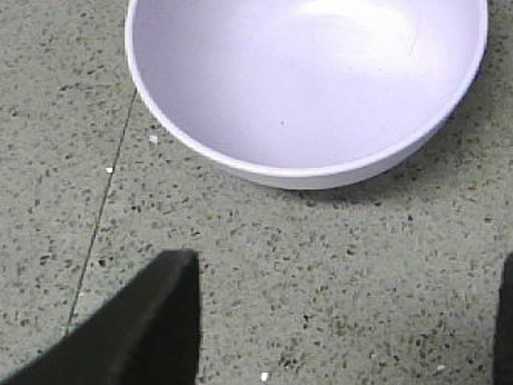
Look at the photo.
<question>how far r the fingers from the bowl
Roughly is fine. Say it as you would aloud.</question>
<answer>Nine inches</answer>
